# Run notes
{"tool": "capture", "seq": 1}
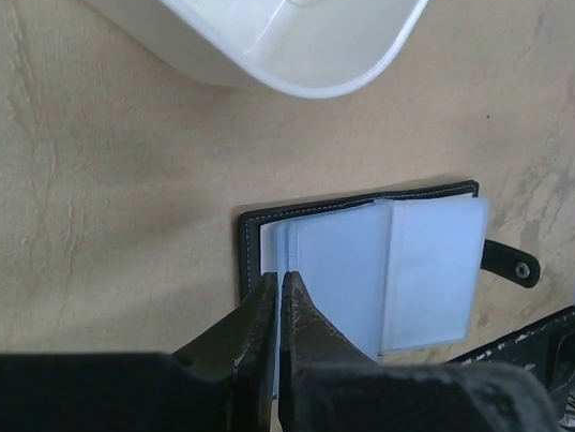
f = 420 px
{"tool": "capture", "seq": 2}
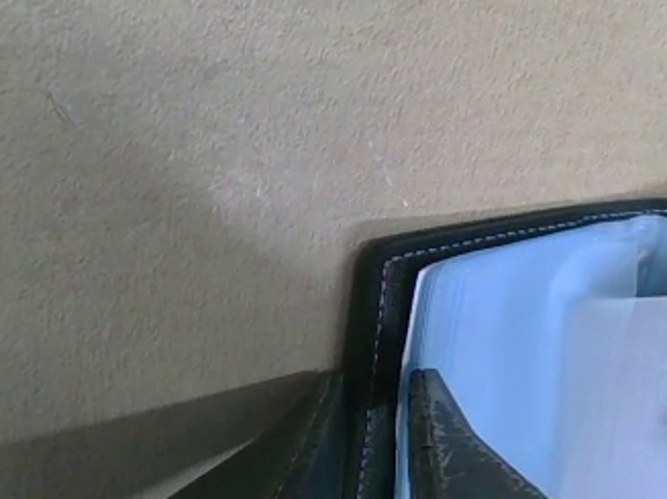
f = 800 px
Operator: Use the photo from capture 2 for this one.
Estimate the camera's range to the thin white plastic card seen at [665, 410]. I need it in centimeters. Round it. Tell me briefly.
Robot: Looks like 19 cm.
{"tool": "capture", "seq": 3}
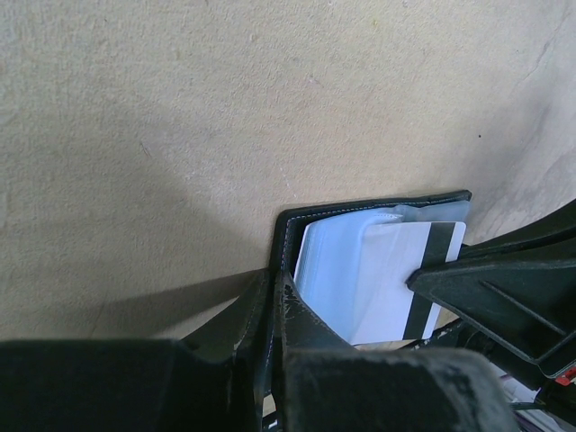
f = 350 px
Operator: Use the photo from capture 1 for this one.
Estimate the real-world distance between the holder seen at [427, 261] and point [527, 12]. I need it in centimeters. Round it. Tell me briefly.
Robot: roughly 17 cm
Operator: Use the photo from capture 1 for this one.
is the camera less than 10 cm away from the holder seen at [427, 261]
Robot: no
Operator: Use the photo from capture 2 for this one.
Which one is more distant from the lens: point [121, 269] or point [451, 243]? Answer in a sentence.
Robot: Point [451, 243] is deeper.
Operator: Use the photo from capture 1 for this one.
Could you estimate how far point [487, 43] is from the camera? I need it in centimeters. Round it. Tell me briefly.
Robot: Around 24 cm.
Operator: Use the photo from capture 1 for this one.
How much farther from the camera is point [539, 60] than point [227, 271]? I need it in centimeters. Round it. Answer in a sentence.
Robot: That's about 7 cm.
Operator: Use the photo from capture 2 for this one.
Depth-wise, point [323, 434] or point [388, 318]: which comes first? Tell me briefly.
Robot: Going with point [323, 434].
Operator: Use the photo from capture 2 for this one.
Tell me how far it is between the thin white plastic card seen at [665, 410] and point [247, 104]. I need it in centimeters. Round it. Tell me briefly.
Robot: Just about 13 cm.
